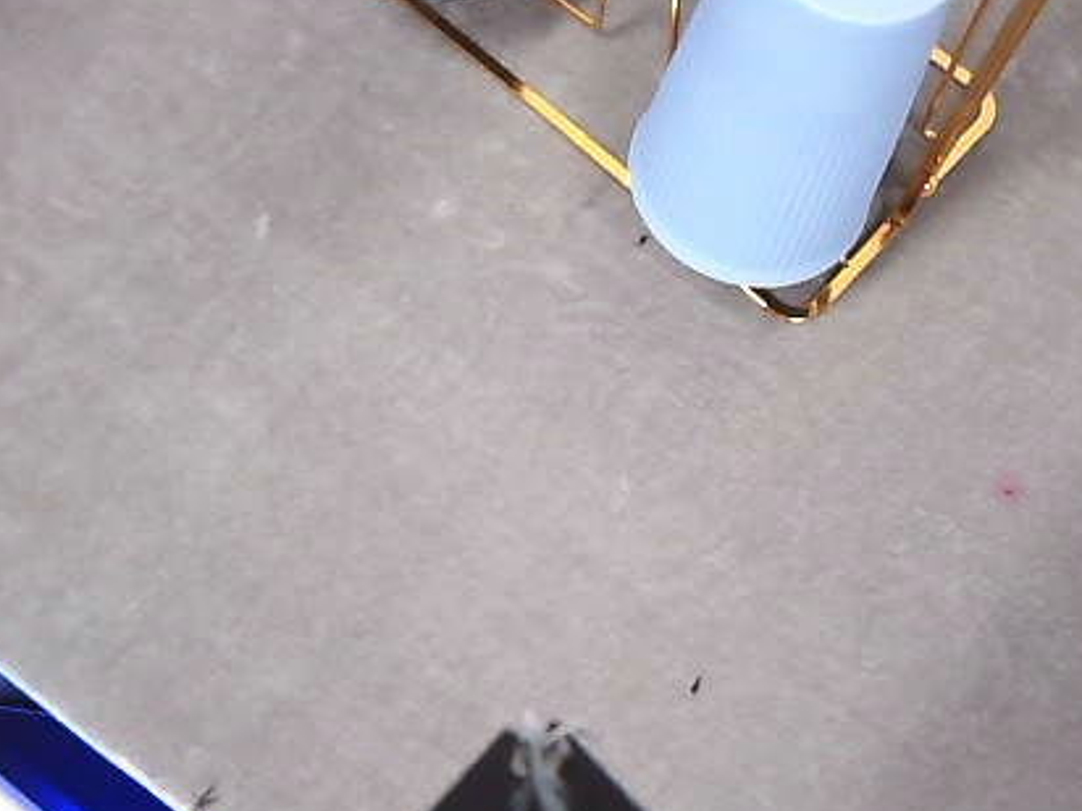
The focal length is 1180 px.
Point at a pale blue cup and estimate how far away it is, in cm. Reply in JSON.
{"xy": [773, 124], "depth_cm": 33.0}
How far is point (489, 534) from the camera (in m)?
0.406
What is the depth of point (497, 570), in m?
0.403
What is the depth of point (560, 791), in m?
0.112
